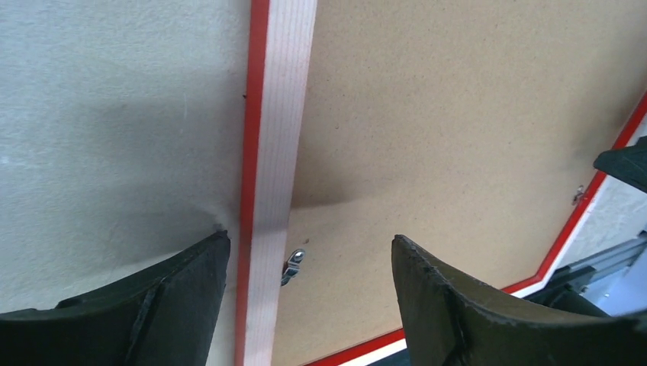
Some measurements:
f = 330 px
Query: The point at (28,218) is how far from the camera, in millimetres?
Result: I'd estimate 112 millimetres.
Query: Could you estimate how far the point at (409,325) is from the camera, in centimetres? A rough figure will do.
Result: Somewhere near 12 centimetres.
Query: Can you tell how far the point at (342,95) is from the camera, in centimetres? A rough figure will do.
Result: I'd estimate 15 centimetres.
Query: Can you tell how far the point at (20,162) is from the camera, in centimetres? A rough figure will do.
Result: It's 10 centimetres away.
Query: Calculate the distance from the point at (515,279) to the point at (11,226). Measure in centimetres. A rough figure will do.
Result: Roughly 41 centimetres in a straight line.
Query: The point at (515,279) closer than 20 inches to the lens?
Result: Yes.
